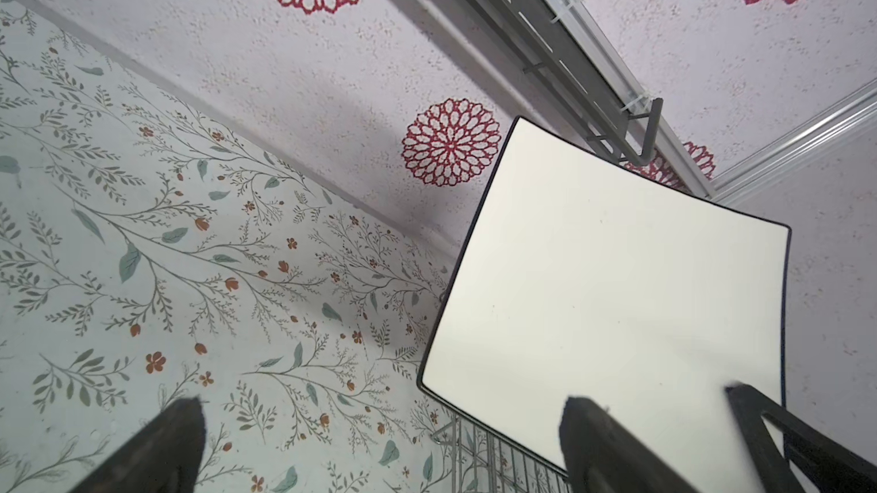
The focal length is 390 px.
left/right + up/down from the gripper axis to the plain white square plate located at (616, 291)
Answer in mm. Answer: right by 163 millimetres and down by 84 millimetres
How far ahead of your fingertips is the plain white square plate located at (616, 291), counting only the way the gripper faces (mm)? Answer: 146 millimetres
